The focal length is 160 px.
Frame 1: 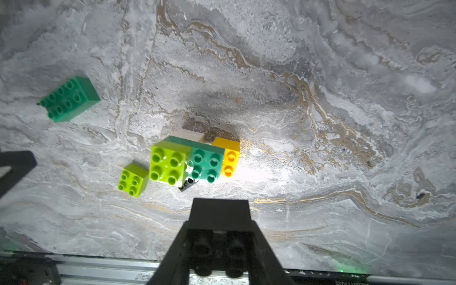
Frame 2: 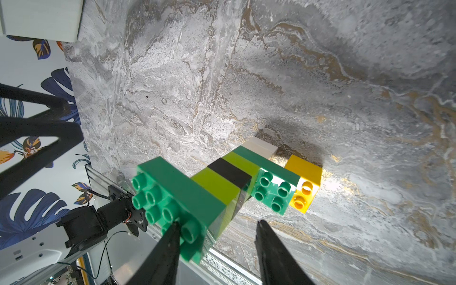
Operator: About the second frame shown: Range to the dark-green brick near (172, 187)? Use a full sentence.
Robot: Measured from the camera, the dark-green brick near (172, 187) is 9.0 centimetres away.
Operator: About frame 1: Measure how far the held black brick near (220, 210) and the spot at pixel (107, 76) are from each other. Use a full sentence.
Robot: A straight line from the held black brick near (220, 210) to the spot at pixel (107, 76) would be 22.3 centimetres long.
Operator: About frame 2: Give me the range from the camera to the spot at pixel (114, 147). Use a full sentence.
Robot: The estimated depth of the spot at pixel (114, 147) from the camera is 40.8 centimetres.
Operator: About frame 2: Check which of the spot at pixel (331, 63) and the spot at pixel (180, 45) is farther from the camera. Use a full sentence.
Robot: Checking the spot at pixel (331, 63) against the spot at pixel (180, 45), the farther from the camera turns out to be the spot at pixel (180, 45).
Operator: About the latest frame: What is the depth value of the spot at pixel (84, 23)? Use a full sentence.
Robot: The spot at pixel (84, 23) is at a depth of 34.6 centimetres.
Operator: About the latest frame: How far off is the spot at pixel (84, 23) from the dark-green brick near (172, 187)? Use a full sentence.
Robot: From the dark-green brick near (172, 187) to the spot at pixel (84, 23) it is 45.4 centimetres.
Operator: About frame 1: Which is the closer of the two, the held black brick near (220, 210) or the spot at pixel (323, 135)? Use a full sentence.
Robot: Between the spot at pixel (323, 135) and the held black brick near (220, 210), the nearer to the camera turns out to be the held black brick near (220, 210).
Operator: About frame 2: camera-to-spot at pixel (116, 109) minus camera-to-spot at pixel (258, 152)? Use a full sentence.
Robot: From the camera, the spot at pixel (116, 109) is more distant than the spot at pixel (258, 152) by 19.9 centimetres.
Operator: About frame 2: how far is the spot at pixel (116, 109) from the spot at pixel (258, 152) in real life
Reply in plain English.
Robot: Straight-line distance, the spot at pixel (258, 152) to the spot at pixel (116, 109): 34.5 centimetres.
